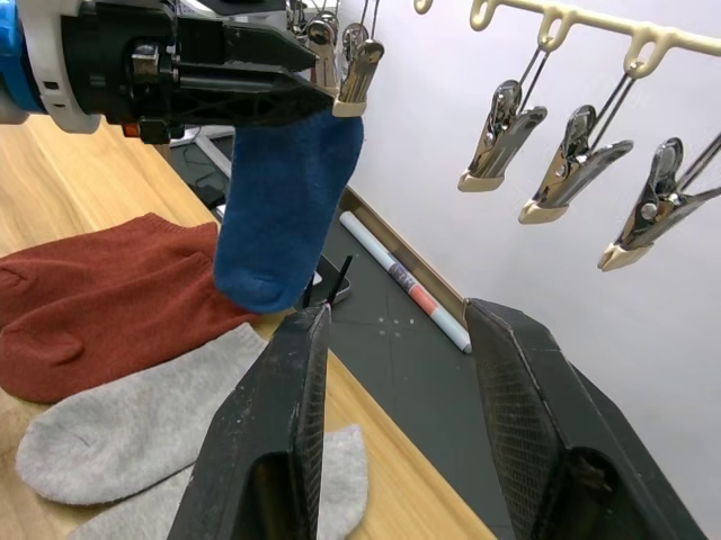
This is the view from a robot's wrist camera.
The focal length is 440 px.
Pixel (29, 261) vs pixel (592, 21): is the first one farther from the camera?
Yes

Pixel (109, 47) vs pixel (233, 228): is the first one farther from the camera?
No

Pixel (248, 172) vs pixel (532, 432): is the first one farther from the camera?
Yes

Find the distance between pixel (599, 417) and the camera.
It's roughly 6 cm from the lens.

Find the real distance, not the image one, between pixel (248, 172) and pixel (233, 228).
Roughly 5 cm in a straight line.

